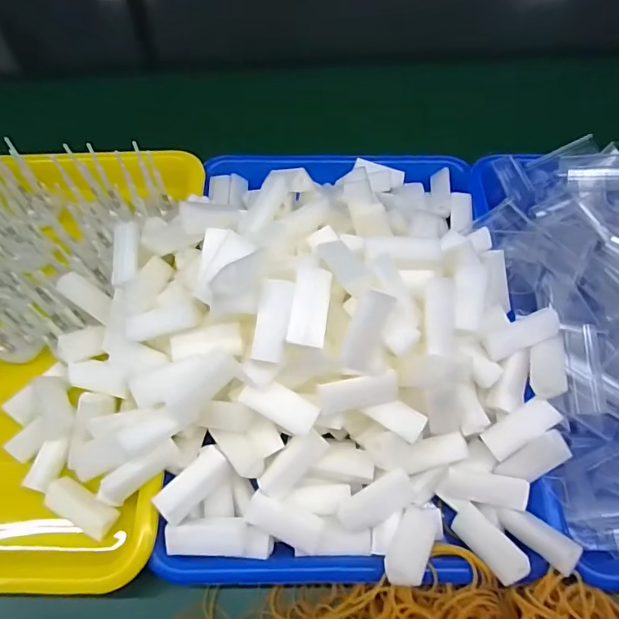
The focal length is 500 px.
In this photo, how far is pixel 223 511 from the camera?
1.001 feet

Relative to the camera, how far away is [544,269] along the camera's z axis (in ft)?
1.199

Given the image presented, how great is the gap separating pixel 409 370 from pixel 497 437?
3.08 inches

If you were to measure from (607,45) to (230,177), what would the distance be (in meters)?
1.576

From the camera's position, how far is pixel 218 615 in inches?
11.73

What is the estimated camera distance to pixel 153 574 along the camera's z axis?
0.287 metres

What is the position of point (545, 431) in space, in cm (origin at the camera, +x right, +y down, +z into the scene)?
(13.9, 7.2, 29.2)

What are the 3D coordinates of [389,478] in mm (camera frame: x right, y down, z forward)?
(48, 100, 294)

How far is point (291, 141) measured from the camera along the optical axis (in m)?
0.715

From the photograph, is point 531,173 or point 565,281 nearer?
point 565,281

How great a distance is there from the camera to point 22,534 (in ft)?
1.053

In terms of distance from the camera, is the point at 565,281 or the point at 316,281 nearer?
the point at 316,281

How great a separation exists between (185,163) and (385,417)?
0.873 feet

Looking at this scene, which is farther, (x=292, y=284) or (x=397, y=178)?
(x=397, y=178)

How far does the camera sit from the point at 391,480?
294 millimetres

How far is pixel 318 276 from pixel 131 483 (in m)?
0.160

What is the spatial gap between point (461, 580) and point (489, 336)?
144 millimetres

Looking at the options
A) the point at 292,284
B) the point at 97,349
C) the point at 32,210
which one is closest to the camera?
the point at 292,284

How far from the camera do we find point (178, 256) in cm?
33.7

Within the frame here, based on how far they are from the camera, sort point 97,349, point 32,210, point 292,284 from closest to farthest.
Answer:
point 292,284, point 97,349, point 32,210

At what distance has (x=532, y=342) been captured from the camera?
31.5cm

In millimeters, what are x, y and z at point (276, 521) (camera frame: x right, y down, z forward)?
(-19, 123, 290)

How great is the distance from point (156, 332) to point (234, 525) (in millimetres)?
125
